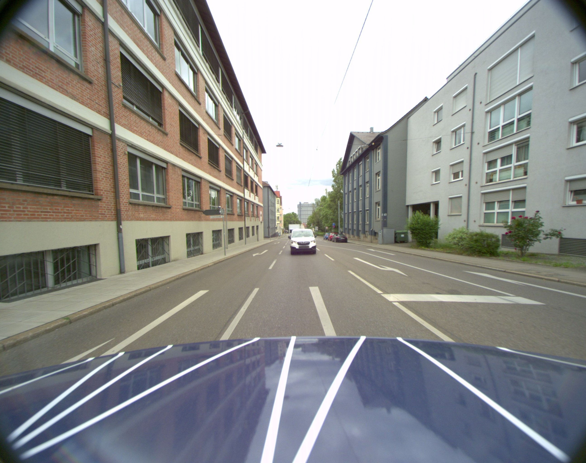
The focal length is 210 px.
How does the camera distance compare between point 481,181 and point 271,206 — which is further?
point 271,206

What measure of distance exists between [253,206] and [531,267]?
1199 inches

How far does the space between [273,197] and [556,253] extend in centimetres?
5776

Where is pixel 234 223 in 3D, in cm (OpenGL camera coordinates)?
(-638, 108, -2203)

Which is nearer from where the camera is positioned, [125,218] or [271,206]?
[125,218]

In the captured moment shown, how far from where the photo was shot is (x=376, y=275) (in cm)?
772

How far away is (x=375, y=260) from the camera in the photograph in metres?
11.8

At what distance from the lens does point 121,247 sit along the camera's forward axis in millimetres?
7584

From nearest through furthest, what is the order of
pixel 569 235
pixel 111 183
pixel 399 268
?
1. pixel 111 183
2. pixel 399 268
3. pixel 569 235

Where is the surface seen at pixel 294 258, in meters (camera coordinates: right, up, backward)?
(0.05, -1.56, -12.93)

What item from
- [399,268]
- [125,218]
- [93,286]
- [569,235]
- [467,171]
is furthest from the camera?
[467,171]

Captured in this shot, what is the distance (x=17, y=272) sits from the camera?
4781 mm

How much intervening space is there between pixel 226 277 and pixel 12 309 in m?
4.99

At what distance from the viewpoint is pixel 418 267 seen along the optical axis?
9.66m

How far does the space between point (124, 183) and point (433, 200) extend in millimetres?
22698

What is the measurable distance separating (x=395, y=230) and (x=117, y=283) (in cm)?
2500

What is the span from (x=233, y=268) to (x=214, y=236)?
8006 mm

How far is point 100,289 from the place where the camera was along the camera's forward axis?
6.12 metres

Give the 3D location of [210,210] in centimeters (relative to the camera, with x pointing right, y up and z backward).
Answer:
(-668, 185, -1645)

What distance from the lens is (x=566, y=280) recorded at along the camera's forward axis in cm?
682

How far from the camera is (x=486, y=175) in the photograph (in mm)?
14135

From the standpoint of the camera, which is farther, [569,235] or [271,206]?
[271,206]

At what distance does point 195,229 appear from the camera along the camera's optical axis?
1333cm
